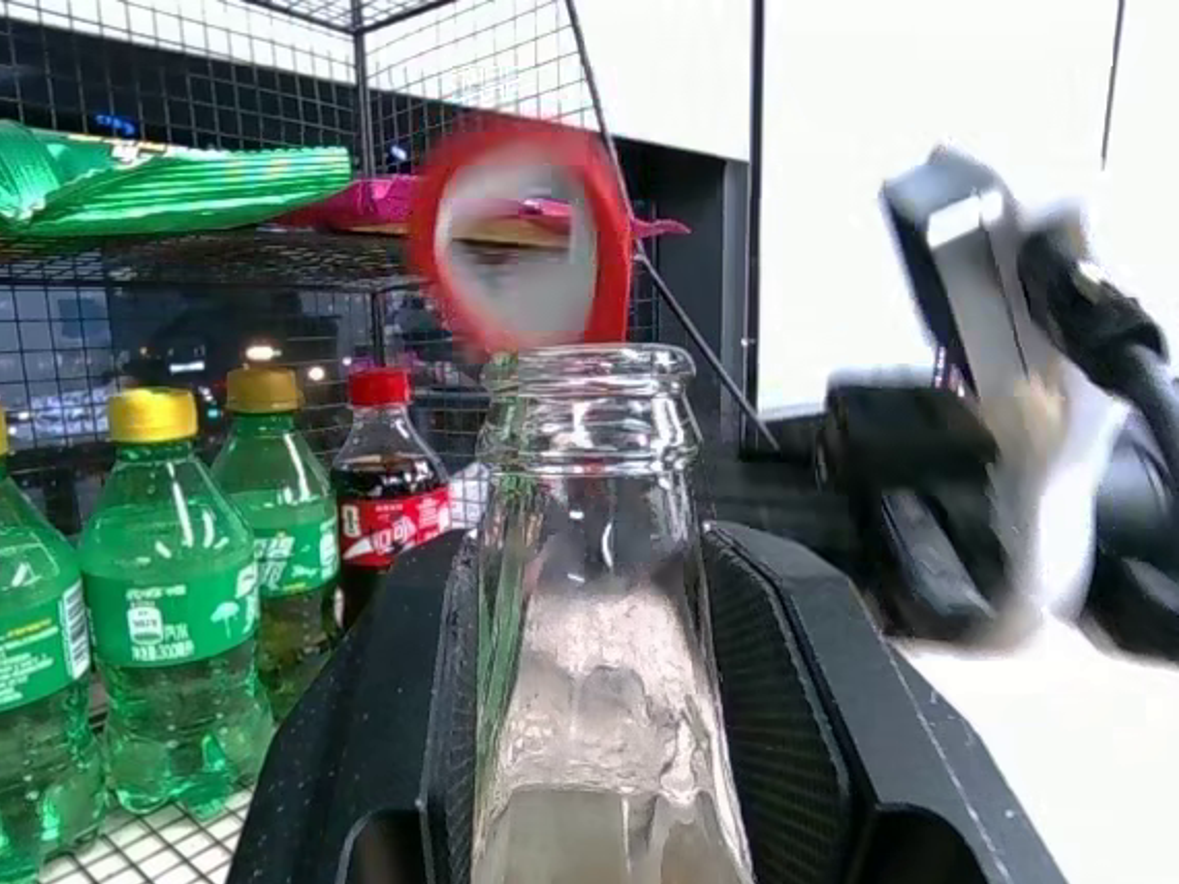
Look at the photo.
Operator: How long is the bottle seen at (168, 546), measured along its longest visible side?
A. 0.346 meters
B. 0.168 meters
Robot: B
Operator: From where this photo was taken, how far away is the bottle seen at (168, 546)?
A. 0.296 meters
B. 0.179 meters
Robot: A
